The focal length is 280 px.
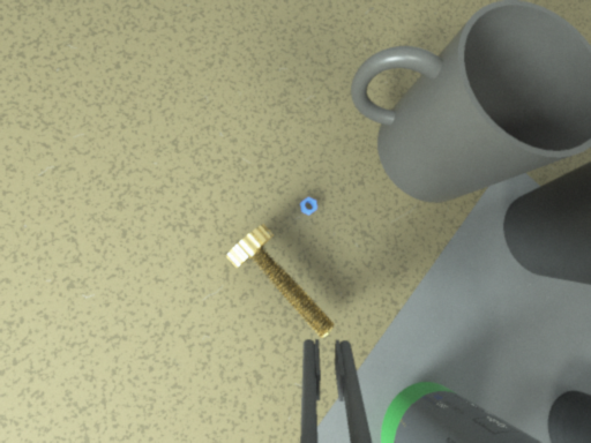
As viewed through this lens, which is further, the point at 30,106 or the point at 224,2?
the point at 224,2

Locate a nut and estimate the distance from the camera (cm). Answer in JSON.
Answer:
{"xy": [308, 201], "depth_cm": 18.7}

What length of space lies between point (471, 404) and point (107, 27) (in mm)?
324

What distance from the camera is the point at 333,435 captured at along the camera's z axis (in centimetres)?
16.6

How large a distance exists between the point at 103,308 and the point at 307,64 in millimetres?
212

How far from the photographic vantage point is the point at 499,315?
0.648 ft

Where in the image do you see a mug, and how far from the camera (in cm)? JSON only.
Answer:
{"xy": [511, 85], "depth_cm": 17.9}

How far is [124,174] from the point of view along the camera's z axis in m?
0.174

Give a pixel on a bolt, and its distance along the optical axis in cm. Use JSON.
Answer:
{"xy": [281, 278], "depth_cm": 16.1}

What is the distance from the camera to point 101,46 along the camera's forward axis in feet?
0.614

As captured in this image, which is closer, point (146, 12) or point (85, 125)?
point (85, 125)

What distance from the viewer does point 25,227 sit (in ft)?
0.526

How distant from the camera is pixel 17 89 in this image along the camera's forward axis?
0.570 ft

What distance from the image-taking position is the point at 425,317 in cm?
18.8

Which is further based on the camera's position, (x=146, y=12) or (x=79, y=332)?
(x=146, y=12)

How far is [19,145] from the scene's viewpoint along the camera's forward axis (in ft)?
0.550

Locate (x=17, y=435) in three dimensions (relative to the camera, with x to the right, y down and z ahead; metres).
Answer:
(-0.142, 0.109, 0.143)

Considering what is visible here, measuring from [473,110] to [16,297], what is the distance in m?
0.252

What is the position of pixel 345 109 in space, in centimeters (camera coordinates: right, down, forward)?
(3.8, -8.4, 20.9)

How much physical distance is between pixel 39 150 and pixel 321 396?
8.92 inches
